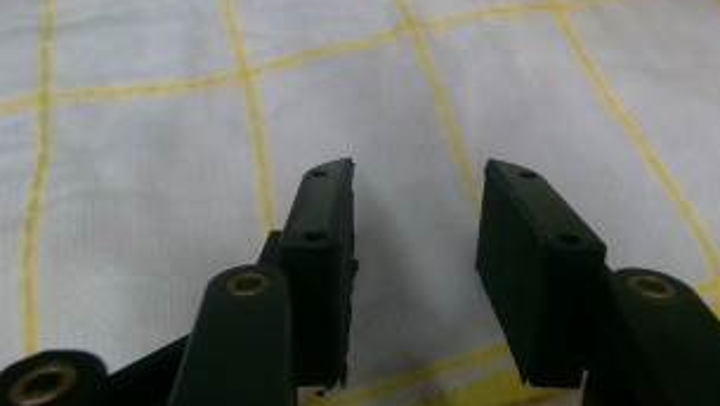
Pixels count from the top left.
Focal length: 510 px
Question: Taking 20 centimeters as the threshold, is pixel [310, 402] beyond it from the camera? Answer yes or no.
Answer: No.

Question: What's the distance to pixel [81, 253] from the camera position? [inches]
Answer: About 4.4 inches from the camera.

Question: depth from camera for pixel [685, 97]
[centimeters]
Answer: Its depth is about 13.4 centimeters.

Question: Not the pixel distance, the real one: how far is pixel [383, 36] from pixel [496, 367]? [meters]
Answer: Around 0.085 meters.

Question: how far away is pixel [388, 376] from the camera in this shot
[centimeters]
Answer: Roughly 10.3 centimeters.

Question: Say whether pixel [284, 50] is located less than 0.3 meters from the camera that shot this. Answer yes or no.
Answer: Yes.

